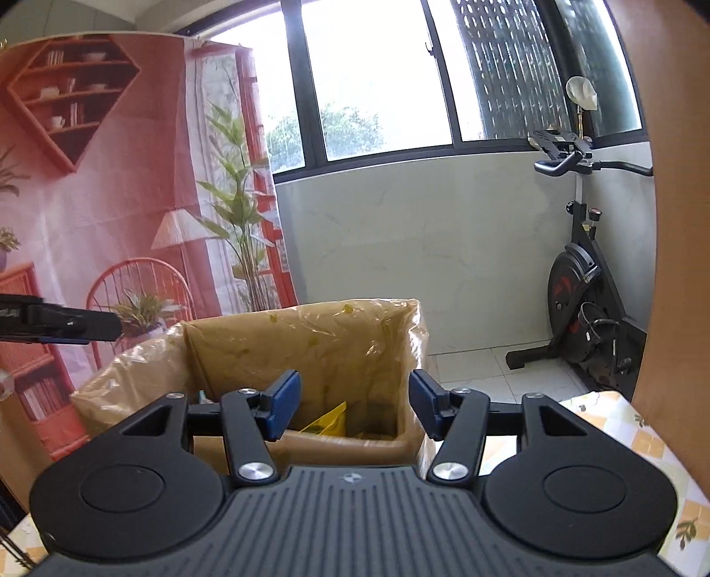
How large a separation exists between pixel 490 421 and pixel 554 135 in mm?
1373

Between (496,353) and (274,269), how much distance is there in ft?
3.69

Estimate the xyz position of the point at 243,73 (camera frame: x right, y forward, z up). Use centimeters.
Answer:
(-47.5, 114.3, 96.5)

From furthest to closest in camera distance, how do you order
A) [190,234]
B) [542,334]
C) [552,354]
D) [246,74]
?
[542,334]
[552,354]
[246,74]
[190,234]

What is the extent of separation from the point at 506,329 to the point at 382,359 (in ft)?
4.66

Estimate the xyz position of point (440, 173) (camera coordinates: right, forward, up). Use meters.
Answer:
(0.397, 1.382, 0.550)

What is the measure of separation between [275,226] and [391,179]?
555mm

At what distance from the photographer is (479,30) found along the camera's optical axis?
123.5cm

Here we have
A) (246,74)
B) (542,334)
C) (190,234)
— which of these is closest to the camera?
(190,234)

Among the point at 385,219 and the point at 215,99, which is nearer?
the point at 215,99

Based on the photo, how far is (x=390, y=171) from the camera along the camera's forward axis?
1.42m

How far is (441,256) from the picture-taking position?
4.872 ft

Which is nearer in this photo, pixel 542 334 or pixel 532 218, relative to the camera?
pixel 532 218

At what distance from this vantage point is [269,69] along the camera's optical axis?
1474mm

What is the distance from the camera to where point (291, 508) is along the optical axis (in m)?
0.05

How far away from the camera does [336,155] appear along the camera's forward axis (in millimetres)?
1582

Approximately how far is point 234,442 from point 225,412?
0.02 m

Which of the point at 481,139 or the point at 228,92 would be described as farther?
the point at 481,139

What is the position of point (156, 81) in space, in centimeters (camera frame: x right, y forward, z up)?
(-70.1, 83.9, 76.5)

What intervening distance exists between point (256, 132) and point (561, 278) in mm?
1412

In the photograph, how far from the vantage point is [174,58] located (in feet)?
2.86

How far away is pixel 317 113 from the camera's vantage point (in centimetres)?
151.7

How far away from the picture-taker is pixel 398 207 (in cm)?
145.9
